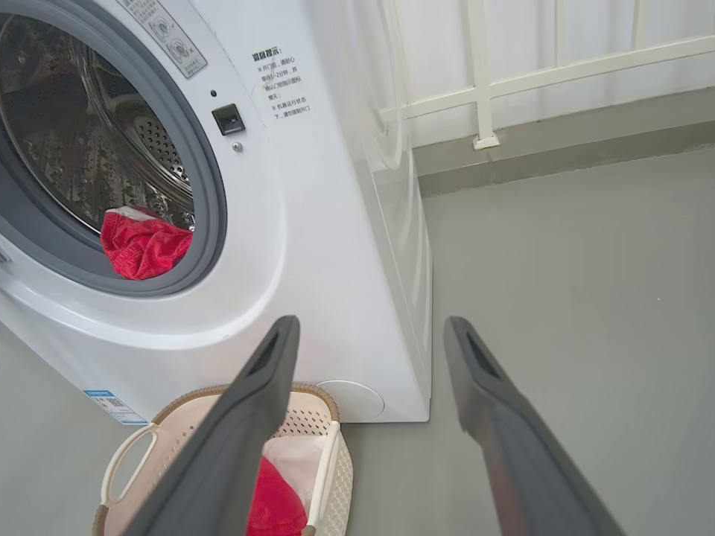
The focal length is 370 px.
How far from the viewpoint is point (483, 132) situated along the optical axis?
117.0 cm

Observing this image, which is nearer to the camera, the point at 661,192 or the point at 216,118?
the point at 216,118

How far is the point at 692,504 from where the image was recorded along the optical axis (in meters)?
0.37

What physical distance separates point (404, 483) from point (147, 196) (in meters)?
0.70

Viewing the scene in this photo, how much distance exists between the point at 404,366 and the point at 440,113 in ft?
3.32

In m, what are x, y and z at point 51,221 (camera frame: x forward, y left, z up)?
(0.484, 0.404, 0.062)

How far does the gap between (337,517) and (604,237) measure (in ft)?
2.45

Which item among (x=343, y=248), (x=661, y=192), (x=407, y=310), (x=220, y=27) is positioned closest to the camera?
(x=220, y=27)

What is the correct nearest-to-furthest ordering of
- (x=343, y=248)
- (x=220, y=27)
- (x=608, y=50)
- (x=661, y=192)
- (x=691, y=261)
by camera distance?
(x=220, y=27), (x=343, y=248), (x=691, y=261), (x=661, y=192), (x=608, y=50)

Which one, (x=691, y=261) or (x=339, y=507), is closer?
(x=339, y=507)

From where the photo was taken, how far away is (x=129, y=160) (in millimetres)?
747

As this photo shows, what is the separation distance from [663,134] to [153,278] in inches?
47.50

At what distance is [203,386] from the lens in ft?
1.80

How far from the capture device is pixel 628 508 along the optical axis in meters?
0.38

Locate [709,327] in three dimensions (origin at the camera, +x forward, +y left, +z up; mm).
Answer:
(532, -532, -90)

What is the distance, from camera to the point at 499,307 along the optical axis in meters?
0.70

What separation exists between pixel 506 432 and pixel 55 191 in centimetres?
64.4

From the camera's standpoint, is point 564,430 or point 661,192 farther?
point 661,192

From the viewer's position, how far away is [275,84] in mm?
280

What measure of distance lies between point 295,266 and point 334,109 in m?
0.16

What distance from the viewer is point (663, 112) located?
101.1cm

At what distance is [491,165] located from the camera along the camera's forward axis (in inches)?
42.76

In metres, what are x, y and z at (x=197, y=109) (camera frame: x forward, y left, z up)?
(0.318, 0.134, 0.133)
